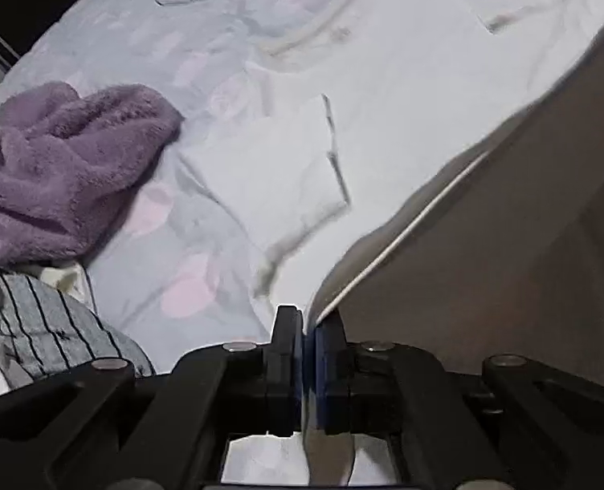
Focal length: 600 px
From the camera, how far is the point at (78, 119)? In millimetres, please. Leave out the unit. 730
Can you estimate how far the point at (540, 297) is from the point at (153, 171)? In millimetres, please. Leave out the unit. 485
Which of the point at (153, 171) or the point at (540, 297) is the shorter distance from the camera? point at (540, 297)
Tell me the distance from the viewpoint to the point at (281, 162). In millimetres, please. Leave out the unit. 567
